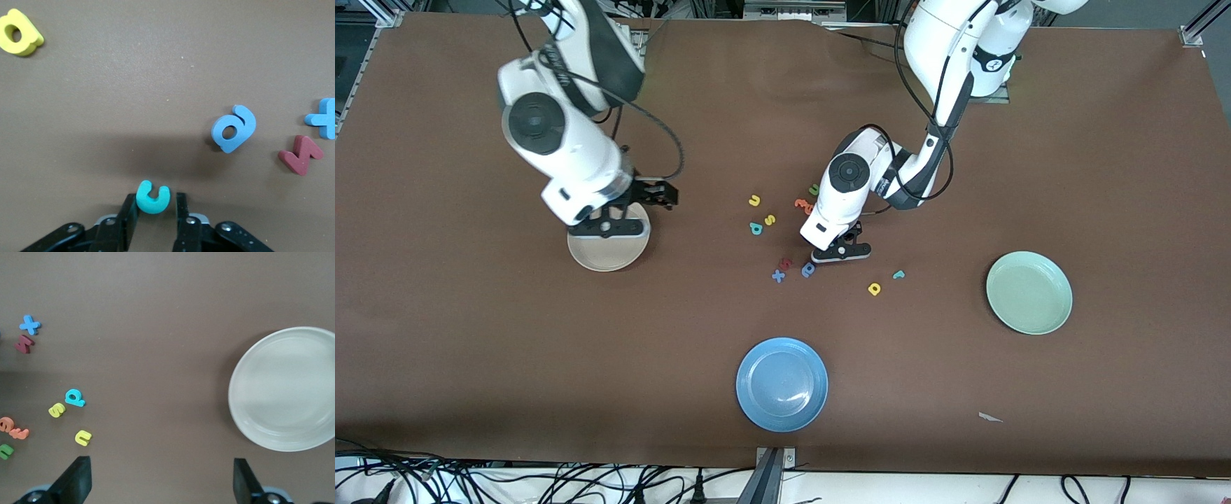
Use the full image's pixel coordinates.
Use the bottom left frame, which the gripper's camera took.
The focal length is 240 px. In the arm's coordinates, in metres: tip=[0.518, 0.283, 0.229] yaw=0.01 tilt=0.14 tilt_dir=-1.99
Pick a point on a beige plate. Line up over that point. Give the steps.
Beige plate: at (297, 388)
Going straight down, the gripper lands at: (180, 376)
Offset right in the image ≈ 0.184 m
Offset up in the image ≈ -0.017 m
Image right, in the arm's axes = (cos(yaw), sin(yaw)) = (cos(0.01), sin(0.01)) = (1.000, 0.010)
Image up, in the arm's axes = (-sin(yaw), cos(yaw)) = (-0.010, 1.000)
Move = offset right × image right + offset up × image up = 0.184 × (1.000, 0.010) + (-0.017) × (-0.010, 1.000) = (0.184, -0.015) m
New position = tip + move = (0.518, 0.283) + (0.184, -0.015) = (0.702, 0.268) m
Length of the move = √(0.184² + (-0.015)²) = 0.185 m
Lined up before the move (within 0.02 m)? 0.185 ≥ 0.02, so no
